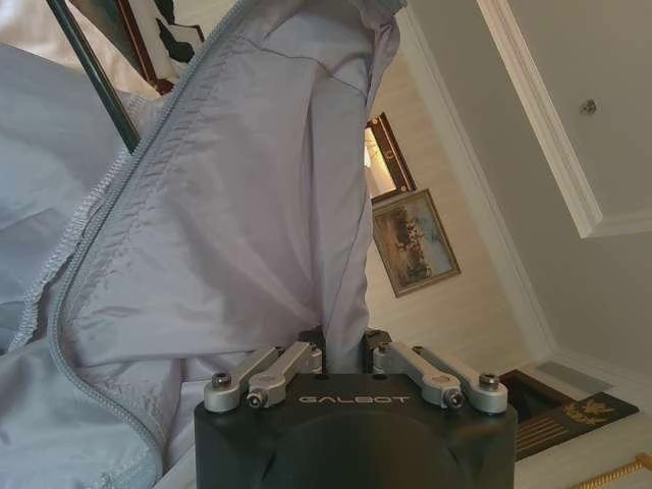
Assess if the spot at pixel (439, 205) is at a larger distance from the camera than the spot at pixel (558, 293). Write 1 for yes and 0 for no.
1

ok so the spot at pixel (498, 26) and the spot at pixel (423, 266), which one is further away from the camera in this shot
The spot at pixel (423, 266), it's more distant.

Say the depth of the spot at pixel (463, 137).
That's 361 centimeters.

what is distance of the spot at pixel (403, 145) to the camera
The depth is 364 centimeters.

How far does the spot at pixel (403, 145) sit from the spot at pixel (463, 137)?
approx 54 centimeters

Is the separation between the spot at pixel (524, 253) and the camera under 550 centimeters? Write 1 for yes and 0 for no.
1

